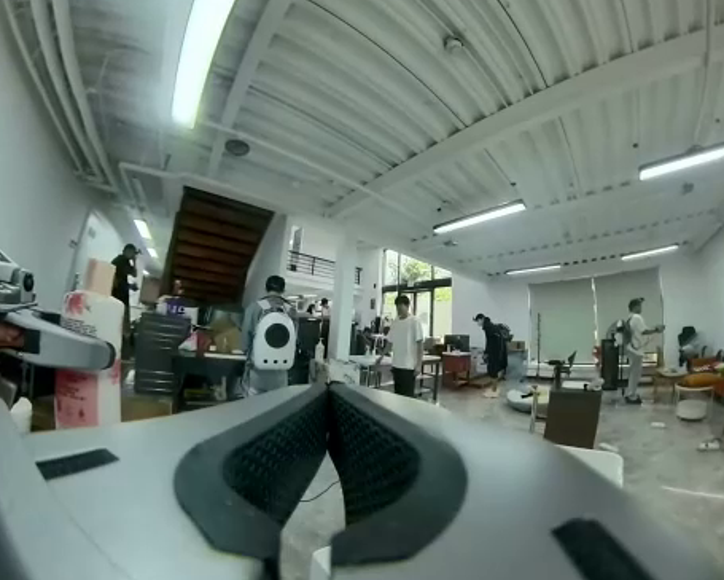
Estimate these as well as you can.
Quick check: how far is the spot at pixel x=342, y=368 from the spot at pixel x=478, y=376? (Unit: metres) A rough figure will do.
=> 4.3 metres
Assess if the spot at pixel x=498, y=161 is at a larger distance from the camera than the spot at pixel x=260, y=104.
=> Yes
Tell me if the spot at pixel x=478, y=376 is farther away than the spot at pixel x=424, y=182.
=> Yes
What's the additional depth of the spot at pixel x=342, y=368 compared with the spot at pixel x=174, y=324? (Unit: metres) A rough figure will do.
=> 0.7 metres
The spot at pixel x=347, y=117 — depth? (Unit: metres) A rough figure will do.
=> 1.7 metres
